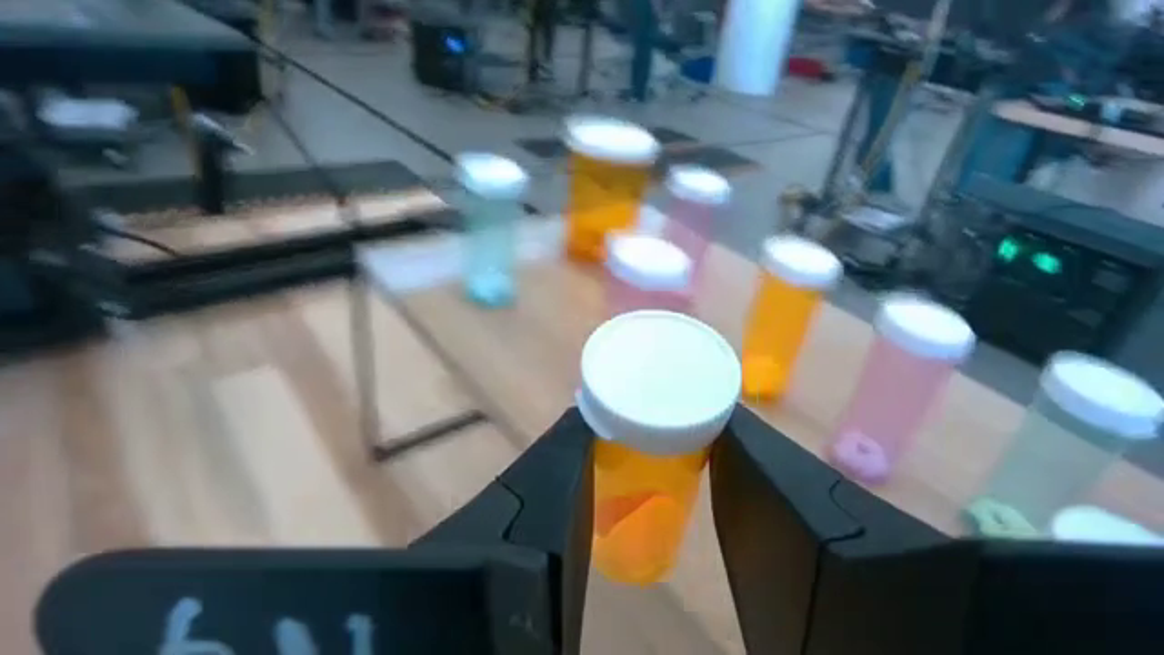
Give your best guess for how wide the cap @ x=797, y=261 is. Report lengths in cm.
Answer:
About 2.9 cm.
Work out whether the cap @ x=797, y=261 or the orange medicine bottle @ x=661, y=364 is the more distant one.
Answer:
The cap.
